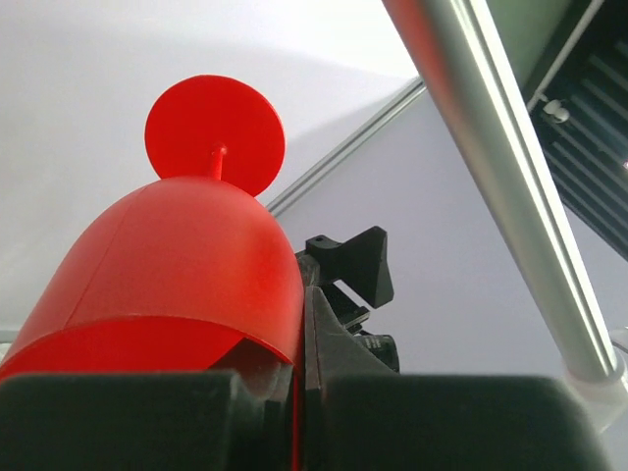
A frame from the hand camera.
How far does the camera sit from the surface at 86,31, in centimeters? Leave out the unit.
40.7
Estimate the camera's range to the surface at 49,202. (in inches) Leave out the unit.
21.5
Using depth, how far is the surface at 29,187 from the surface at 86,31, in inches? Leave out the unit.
8.4
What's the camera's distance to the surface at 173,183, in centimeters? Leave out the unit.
12.0
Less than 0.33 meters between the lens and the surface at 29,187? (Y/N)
N
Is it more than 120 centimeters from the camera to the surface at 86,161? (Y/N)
N
